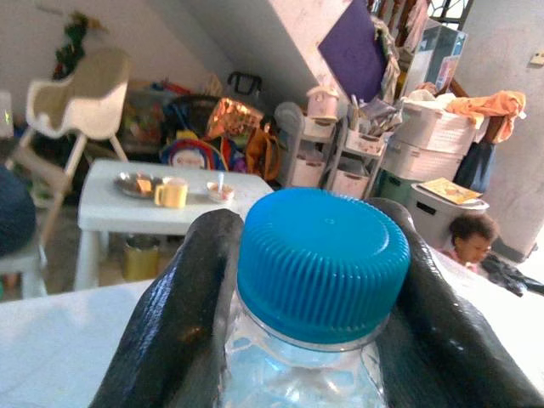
- Depth estimate for point (x=381, y=243), please. Report lengths in cm.
= 6.5
- How much distance separates the camera from point (x=104, y=324), in cm?
= 28.7
- Under 50 centimetres from the camera, point (x=34, y=310)?
= yes
- Which is further off, point (x=364, y=254) or point (x=157, y=222)?
= point (x=157, y=222)
